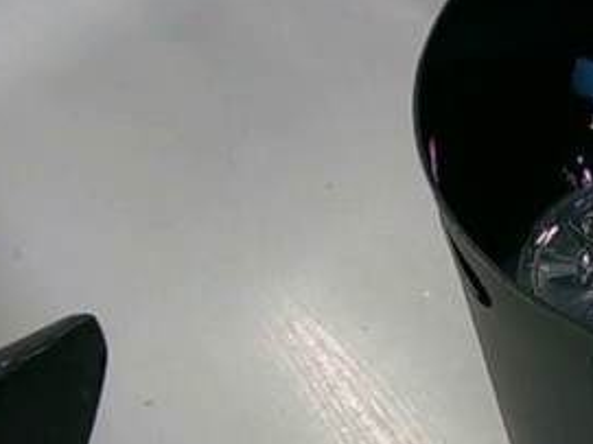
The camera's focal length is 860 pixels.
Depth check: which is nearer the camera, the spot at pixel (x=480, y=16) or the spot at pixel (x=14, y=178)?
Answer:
the spot at pixel (x=480, y=16)
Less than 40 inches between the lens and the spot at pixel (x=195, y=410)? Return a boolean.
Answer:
true
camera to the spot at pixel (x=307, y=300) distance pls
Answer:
20.9 inches
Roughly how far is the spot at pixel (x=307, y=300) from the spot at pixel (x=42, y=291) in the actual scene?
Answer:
7.3 inches
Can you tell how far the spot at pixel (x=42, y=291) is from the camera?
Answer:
23.4 inches
